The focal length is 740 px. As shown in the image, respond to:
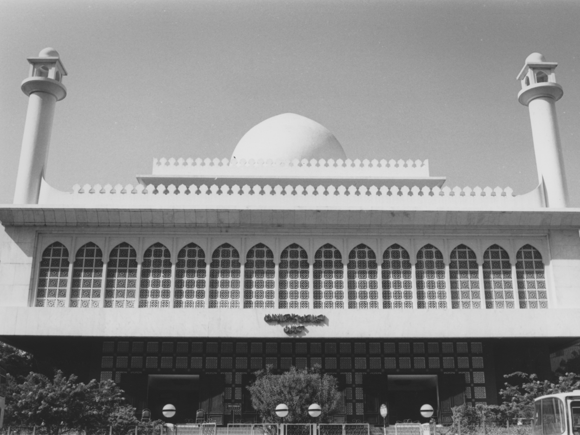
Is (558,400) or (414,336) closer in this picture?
(558,400)

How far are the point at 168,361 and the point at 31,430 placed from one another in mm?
4652

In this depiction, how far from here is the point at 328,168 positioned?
2579 cm

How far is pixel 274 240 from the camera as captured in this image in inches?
851

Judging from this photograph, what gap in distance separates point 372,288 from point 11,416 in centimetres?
1008

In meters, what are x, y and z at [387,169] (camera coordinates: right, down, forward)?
(3.42, -1.67, 26.10)

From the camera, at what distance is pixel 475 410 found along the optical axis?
63.0ft

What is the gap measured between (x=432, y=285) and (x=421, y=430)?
4.23 metres

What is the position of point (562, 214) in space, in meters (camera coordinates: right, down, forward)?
(7.79, -0.10, 21.20)

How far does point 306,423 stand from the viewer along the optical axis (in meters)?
18.7

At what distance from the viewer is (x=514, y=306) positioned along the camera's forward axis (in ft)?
69.2

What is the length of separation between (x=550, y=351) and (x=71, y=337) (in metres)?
14.2

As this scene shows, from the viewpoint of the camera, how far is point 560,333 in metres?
20.2

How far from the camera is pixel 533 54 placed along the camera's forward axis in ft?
78.0

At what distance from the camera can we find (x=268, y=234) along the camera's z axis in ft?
71.0

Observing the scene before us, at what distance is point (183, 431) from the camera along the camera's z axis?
61.4 ft

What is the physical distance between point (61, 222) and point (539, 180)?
1429cm

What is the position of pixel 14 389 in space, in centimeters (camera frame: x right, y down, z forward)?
(-673, 421, 1820)

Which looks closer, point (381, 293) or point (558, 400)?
point (558, 400)

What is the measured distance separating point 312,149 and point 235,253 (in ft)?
25.7

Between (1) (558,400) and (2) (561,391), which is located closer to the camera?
(1) (558,400)
